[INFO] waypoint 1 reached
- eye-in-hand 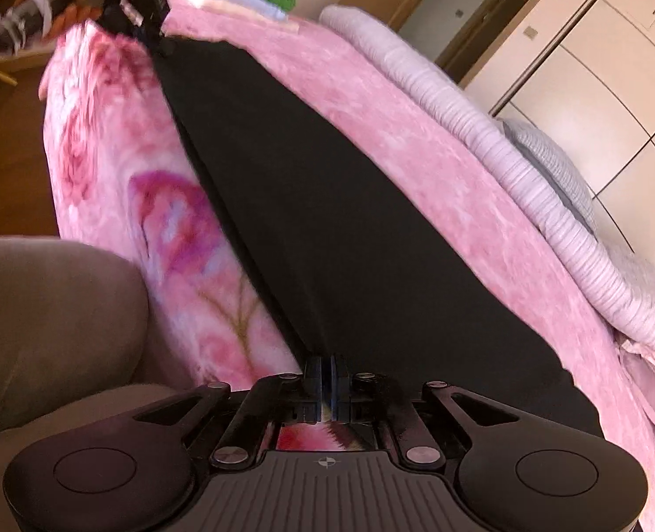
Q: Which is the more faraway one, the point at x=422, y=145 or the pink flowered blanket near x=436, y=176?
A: point at x=422, y=145
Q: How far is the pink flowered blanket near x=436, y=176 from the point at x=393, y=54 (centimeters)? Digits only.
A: 76.9
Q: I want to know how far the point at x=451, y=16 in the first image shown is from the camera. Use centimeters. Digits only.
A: 217.9
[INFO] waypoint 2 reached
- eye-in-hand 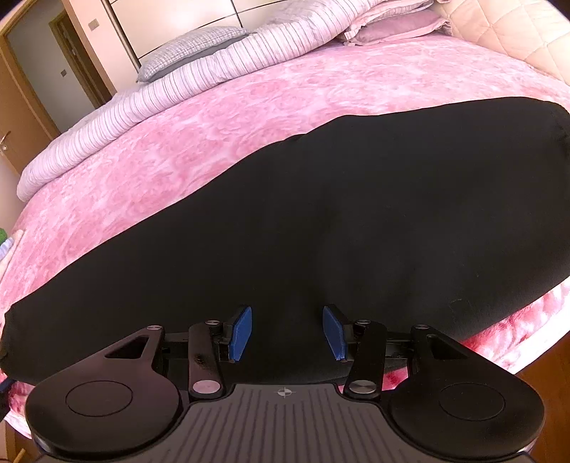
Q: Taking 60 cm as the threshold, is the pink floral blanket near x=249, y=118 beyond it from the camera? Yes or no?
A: no
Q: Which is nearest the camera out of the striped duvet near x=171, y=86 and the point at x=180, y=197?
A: point at x=180, y=197
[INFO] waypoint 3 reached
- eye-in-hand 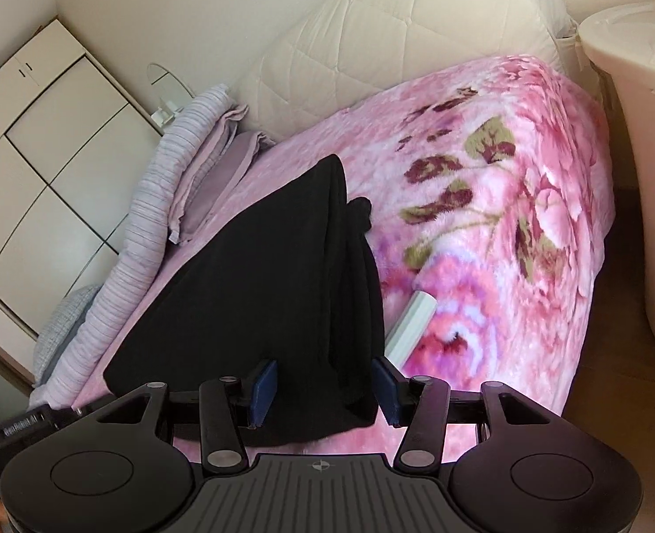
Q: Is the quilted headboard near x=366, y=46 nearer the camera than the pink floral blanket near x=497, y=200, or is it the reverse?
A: pink floral blanket
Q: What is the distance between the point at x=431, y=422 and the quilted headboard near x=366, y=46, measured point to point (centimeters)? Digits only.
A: 69.7
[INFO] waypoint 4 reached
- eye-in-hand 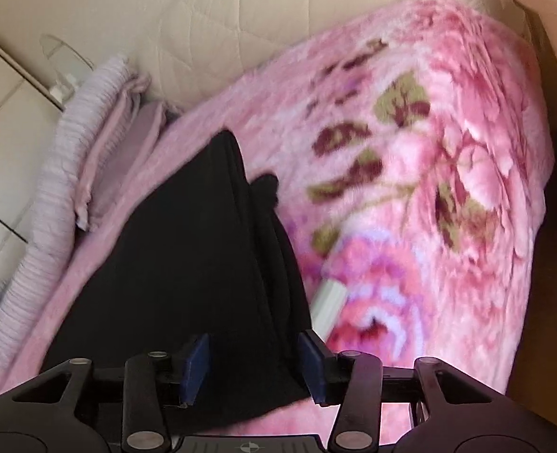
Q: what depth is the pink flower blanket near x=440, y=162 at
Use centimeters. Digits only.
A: 26.0
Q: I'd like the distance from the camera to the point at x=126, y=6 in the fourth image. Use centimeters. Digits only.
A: 102.8
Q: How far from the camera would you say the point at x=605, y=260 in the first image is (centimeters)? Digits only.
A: 63.9
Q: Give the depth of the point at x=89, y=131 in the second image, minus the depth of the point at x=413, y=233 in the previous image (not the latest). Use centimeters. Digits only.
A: 50.9
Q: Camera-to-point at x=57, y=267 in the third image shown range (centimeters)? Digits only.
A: 176.0
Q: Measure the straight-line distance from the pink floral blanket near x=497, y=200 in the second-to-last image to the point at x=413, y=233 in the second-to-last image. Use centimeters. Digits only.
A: 7.4
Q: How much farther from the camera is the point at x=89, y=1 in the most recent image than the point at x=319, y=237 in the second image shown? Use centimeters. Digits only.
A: 87.5
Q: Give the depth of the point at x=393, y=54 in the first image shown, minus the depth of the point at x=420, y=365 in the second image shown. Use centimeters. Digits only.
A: 89.3
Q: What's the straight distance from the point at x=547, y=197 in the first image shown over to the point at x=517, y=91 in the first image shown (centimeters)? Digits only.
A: 175.9
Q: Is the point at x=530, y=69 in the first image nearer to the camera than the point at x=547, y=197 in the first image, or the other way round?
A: point at x=547, y=197 in the first image
